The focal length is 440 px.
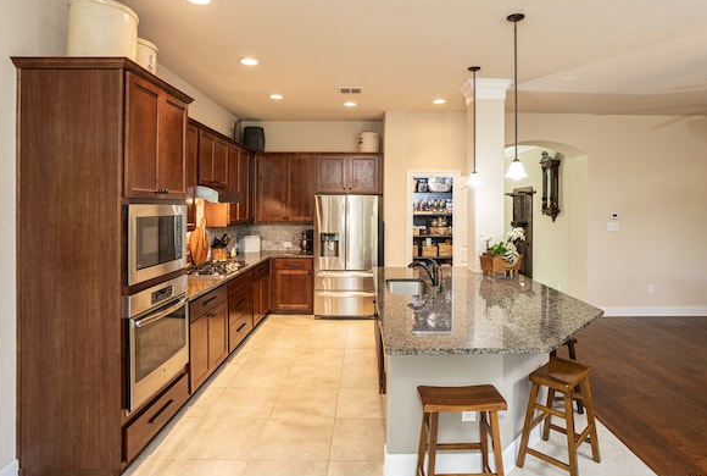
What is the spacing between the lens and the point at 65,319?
2.32 metres

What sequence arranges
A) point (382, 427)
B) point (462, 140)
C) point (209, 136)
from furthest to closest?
point (462, 140), point (209, 136), point (382, 427)

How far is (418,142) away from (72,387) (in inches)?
183

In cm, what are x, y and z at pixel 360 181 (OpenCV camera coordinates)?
(9, -79, 607)

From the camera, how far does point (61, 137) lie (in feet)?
7.45

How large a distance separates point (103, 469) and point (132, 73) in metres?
2.11

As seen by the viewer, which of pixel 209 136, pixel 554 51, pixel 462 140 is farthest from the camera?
pixel 462 140

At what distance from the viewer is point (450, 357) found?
2337mm

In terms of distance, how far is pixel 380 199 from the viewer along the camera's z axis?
6.05 m

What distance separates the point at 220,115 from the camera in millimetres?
5568

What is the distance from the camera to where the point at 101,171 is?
2.27 meters

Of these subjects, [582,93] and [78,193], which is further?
[582,93]

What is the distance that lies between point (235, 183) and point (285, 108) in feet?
3.84

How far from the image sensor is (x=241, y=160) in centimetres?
559

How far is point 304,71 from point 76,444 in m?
3.32

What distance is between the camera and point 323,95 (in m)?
4.95

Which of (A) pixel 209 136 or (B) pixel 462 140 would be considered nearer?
(A) pixel 209 136

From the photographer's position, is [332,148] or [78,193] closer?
[78,193]

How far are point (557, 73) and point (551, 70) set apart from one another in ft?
0.52

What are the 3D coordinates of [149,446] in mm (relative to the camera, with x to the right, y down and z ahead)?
(-1266, 1288, 2747)

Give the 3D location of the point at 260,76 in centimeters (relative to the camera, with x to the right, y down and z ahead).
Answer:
(-90, -157, 423)

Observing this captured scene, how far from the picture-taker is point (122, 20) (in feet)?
7.86

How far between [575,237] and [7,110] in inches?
254
